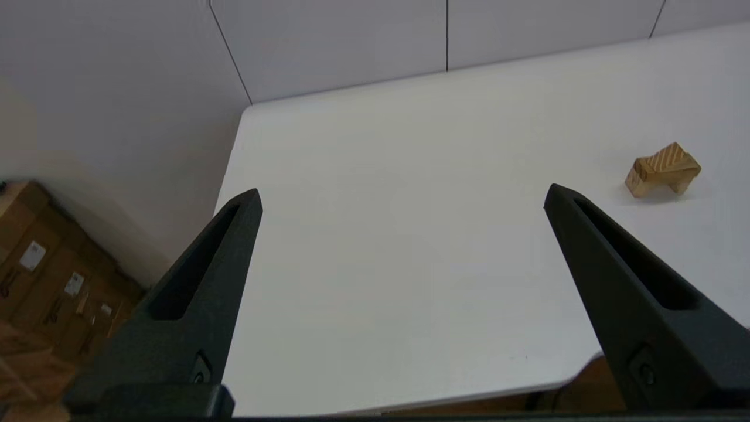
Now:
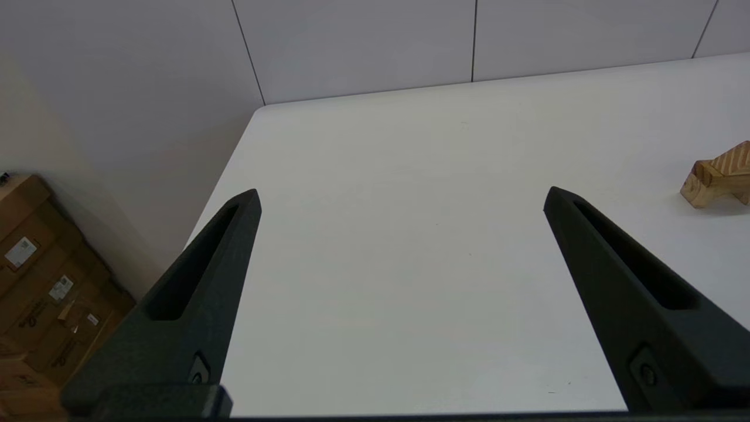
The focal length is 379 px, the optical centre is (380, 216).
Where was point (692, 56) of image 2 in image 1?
[650, 35]
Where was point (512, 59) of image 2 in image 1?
[483, 47]
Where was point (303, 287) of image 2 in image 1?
[309, 289]
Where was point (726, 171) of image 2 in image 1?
[658, 168]
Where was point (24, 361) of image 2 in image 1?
[53, 353]
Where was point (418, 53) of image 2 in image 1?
[393, 47]
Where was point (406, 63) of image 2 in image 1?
[383, 57]
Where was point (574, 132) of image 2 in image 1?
[539, 123]
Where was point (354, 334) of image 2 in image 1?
[356, 327]
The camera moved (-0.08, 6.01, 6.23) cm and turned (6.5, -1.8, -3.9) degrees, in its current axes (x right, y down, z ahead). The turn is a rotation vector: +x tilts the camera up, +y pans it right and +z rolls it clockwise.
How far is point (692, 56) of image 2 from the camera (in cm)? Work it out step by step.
Same point in image 1: (650, 35)
Lens distortion: small
Without the rotation = (650, 35) rotated by (-6.5, 1.8, 3.9) degrees = (666, 100)
Disparity in y = 100 - 56 = 44 px
Pixels from centre = 100 - 216 = -116 px
Depth = (focal length · move down - pixels from centre · move ahead) / disparity = (379 · 6.01 - (-116) · 6.23) / 44 = (2277.79 - (-722.68)) / 44 = 3000.47 / 44 = 68.2 cm
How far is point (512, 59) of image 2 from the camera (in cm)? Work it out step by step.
Same point in image 1: (483, 47)
Lens distortion: small
Without the rotation = (483, 47) rotated by (-6.5, 1.8, 3.9) degrees = (501, 102)
Disparity in y = 102 - 59 = 43 px
Pixels from centre = 102 - 216 = -114 px
Depth = (focal length · move down - pixels from centre · move ahead) / disparity = (379 · 6.01 - (-114) · 6.23) / 43 = (2277.79 - (-710.22)) / 43 = 2988.01 / 43 = 69.5 cm
